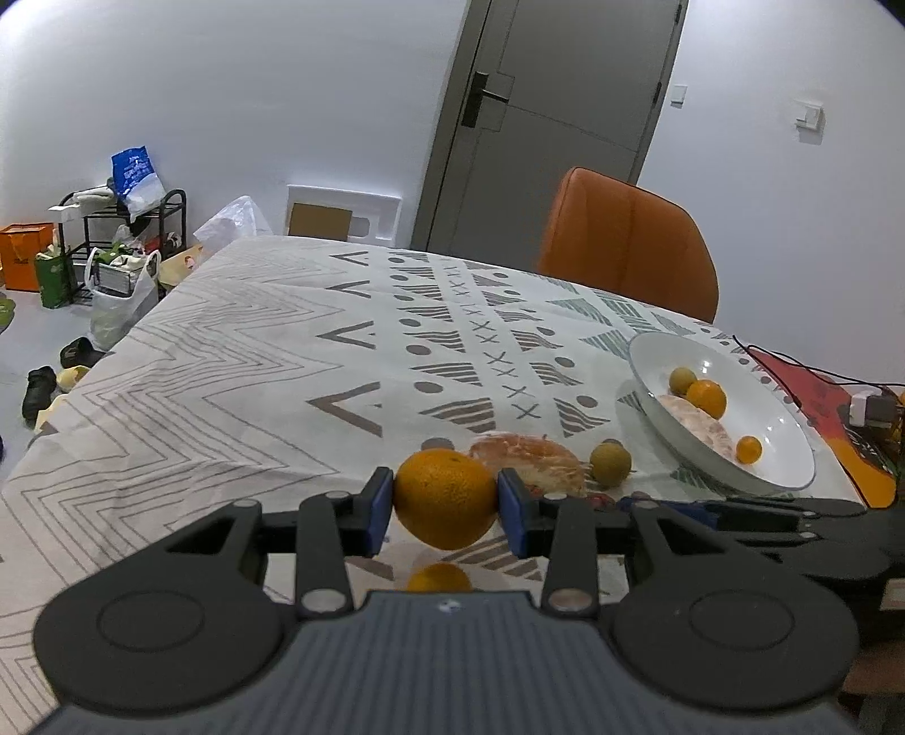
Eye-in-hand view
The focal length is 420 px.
Should a rope on the tiny orange fruit at pixel 705,394 be pulled leftwards to centre it in the frame?
a: no
b: yes
b: yes
For an observer opposite the camera and looking at it, does the tiny orange fruit at pixel 705,394 appear to the left of the big orange at pixel 444,493?
a: yes
b: no
a: yes
Were both items moved onto the same ray from the camera without changing their distances, which would be the occluded one, the big orange at pixel 444,493 or the tiny orange fruit at pixel 705,394?
a: the big orange
b: the tiny orange fruit
b: the tiny orange fruit
Say the patterned white cloth at pixel 300,366 is blown leftward. Does it drift toward the edge or the middle of the image?
a: the middle
b: the edge
b: the edge
